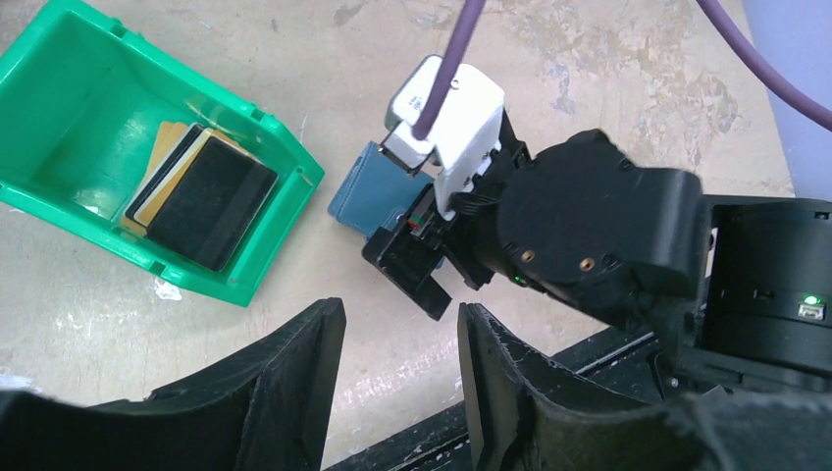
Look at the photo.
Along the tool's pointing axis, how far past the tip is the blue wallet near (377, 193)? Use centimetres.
Only counting the approach direction, the blue wallet near (377, 193) is forward of the fingertip plane by 19.2 centimetres.
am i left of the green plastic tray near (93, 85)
No
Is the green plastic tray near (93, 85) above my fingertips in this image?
Yes.
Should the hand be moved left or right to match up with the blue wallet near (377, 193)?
Measured against the claw, the blue wallet near (377, 193) lies left.
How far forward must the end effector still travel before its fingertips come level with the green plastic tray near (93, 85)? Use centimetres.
Depth-wise, along the approach, the green plastic tray near (93, 85) lies in front of the fingers by 17.0 centimetres.
